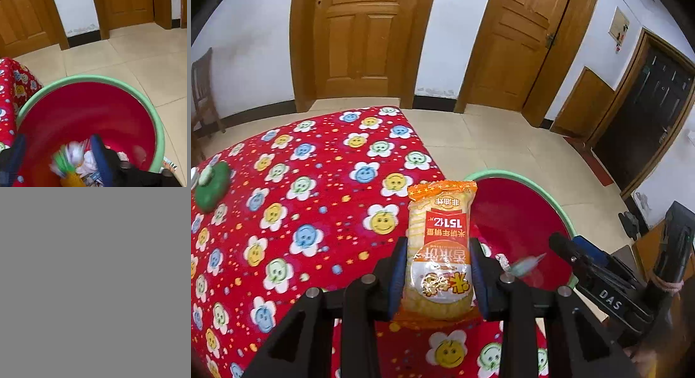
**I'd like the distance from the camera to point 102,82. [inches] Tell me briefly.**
That's 10.5 inches.

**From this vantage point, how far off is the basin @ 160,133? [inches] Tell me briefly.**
Maybe 6.7 inches.

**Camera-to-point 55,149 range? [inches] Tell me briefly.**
Somewhere near 12.8 inches.

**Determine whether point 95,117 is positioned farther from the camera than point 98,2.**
no

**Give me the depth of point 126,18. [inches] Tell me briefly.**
64.2 inches.

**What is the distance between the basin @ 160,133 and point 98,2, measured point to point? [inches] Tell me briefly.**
Around 55.3 inches.

